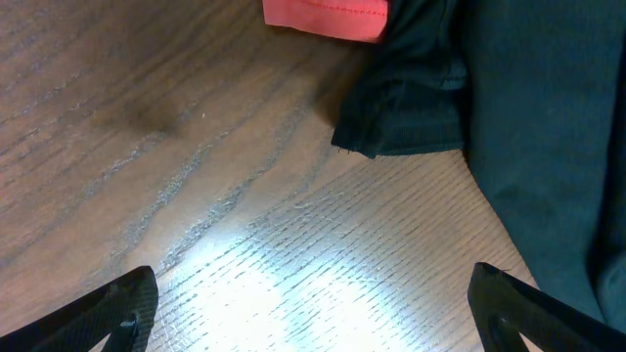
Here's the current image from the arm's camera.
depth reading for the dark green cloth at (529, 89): 151 mm
